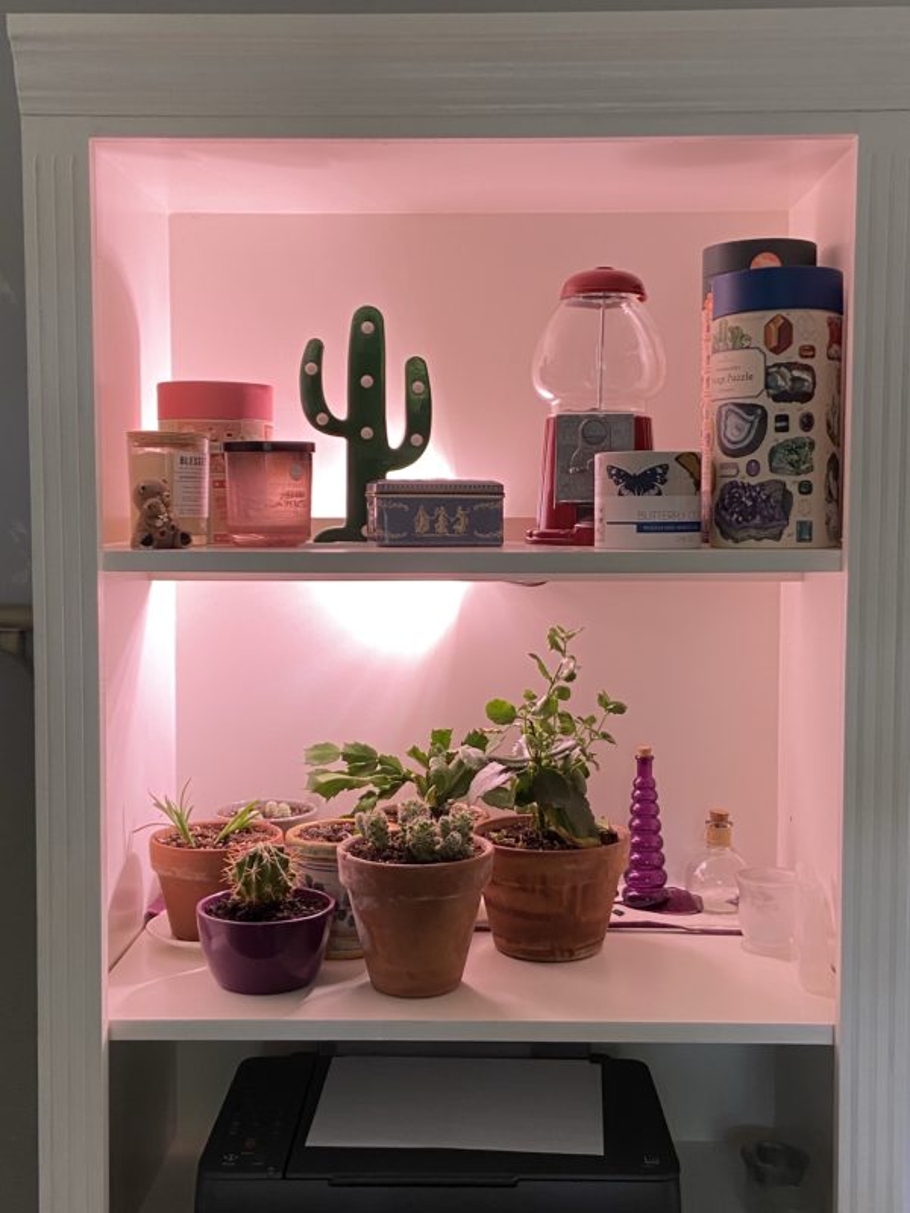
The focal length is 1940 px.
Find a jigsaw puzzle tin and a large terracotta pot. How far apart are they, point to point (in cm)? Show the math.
Jigsaw puzzle tin: pixel (777, 408), depth ≈ 166.2 cm
Large terracotta pot: pixel (414, 918), depth ≈ 168.6 cm
Gap in the image plane ≈ 53.9 cm
Depth gap = 168.6 - 166.2 = 2.4 cm
Distance = sqrt(gap in the image plane^2 + depth gap^2) = sqrt(53.9^2 + 2.4^2) = 54.0 cm
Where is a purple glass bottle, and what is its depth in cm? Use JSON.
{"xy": [649, 849], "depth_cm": 194.2}
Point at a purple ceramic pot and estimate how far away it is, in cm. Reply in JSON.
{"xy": [264, 949], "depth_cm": 169.8}
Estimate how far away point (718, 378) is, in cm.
169.2
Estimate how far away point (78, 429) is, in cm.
164.1
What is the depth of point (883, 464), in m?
1.62
